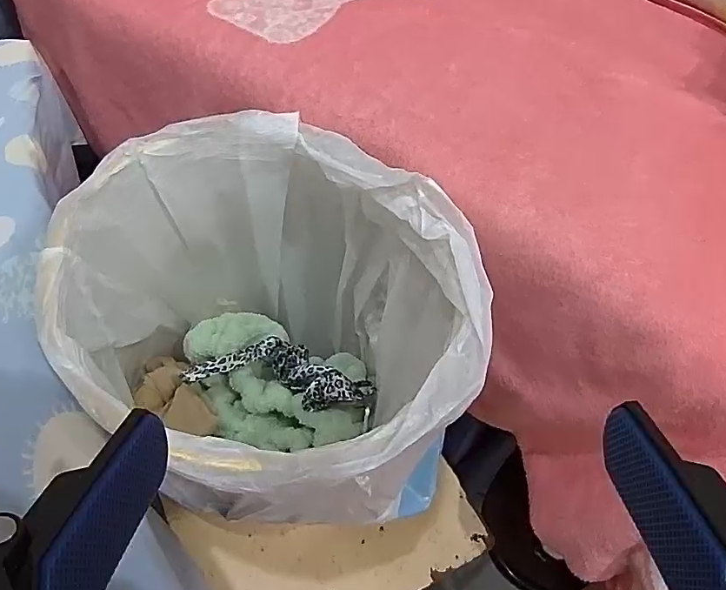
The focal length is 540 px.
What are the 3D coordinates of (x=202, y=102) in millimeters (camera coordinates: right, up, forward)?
(-134, 157, 411)

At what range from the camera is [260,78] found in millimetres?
371

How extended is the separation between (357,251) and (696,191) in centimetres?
26.9

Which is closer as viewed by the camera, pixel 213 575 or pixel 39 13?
pixel 213 575

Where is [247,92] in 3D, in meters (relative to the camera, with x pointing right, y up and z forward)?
(-0.088, 0.150, 0.378)

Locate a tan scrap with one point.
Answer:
(167, 389)

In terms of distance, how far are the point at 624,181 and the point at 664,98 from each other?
0.578ft

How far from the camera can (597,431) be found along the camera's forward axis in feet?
1.129

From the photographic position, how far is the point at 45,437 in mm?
216

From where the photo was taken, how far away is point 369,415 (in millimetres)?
382

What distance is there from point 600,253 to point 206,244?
0.941 feet

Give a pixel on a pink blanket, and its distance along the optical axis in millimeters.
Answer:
(558, 132), 374 millimeters

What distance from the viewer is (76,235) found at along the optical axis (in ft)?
0.924

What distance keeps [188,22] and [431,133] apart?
236 mm

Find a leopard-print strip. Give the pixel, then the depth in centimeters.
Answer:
(289, 365), 40.3 centimeters

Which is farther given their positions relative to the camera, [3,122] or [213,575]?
[213,575]

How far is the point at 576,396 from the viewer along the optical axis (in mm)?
343

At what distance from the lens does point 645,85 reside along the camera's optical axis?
17.71 inches

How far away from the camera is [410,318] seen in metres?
0.342

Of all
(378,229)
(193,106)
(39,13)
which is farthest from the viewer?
(39,13)
